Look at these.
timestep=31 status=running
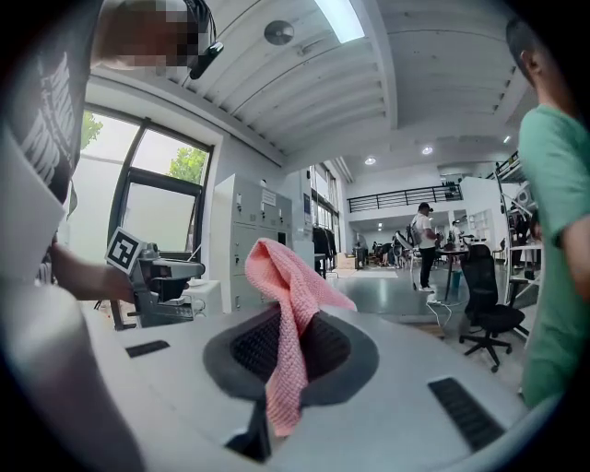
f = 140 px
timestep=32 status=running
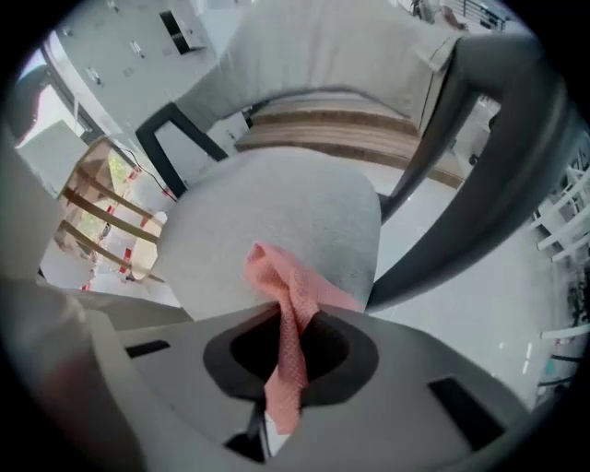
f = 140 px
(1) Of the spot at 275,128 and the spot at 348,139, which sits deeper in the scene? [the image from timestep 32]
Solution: spot at 275,128
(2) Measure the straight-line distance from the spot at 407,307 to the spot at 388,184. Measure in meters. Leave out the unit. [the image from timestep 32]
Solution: 0.70
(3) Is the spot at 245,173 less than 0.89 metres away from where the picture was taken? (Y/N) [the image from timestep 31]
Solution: N.
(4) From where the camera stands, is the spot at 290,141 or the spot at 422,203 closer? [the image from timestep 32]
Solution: spot at 422,203
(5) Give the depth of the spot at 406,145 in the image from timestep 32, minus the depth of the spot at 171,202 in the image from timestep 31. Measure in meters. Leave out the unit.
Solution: -0.59
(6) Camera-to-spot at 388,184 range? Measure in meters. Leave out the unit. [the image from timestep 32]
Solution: 0.71
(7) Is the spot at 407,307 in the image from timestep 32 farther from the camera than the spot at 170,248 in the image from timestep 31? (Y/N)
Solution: N.
